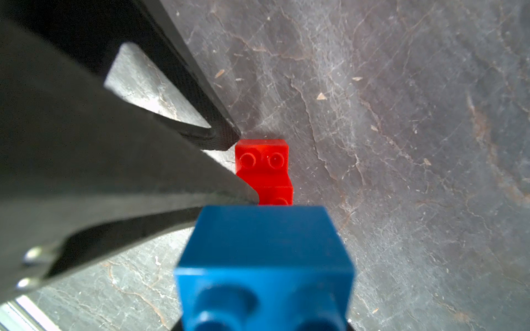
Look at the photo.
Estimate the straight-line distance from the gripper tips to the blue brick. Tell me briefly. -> About 6.5 centimeters from the blue brick.
